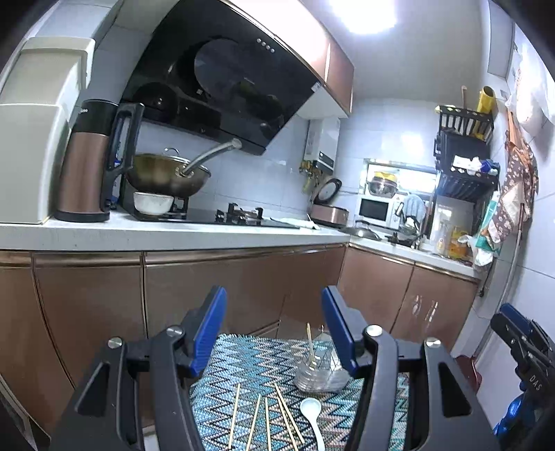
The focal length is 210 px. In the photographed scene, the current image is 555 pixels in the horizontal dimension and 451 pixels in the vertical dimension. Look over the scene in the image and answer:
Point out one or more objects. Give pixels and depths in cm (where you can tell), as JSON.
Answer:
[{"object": "white spoon", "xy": [312, 413], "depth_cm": 34.7}, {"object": "kettle", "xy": [90, 166]}]

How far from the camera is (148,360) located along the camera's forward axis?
6.4 cm

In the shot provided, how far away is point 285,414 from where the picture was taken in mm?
350

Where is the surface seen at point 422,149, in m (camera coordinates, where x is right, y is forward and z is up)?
(1.288, 1.416, 0.740)

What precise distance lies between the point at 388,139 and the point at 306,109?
0.834 meters

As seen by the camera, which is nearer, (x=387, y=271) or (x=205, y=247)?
(x=205, y=247)

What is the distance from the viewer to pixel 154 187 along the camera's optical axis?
0.568m

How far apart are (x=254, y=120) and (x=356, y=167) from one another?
118.2cm

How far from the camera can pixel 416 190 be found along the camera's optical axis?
1524mm

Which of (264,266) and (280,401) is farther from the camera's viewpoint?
(264,266)

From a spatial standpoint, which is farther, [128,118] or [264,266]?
[264,266]

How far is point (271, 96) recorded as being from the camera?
897 mm

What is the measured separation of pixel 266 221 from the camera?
0.983m

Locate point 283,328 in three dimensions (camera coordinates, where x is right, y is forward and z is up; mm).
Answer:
(44, 928, -438)

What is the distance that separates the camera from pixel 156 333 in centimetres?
44.2

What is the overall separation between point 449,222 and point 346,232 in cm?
93.0

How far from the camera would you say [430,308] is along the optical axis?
941 millimetres

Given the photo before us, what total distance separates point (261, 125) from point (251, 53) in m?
0.436
